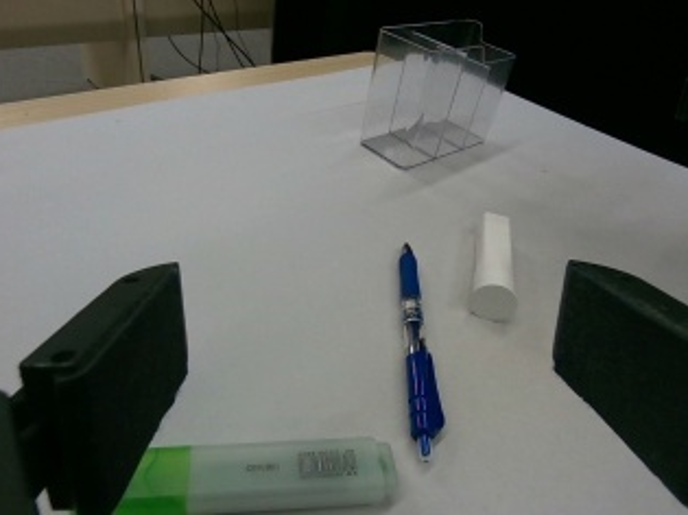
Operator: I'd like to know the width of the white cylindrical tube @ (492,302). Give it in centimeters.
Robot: 2.2cm
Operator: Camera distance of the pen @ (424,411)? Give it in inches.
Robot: 8.5in
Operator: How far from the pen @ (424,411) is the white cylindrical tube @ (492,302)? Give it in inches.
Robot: 3.4in
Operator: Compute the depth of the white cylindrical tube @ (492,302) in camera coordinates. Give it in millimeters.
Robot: 272mm
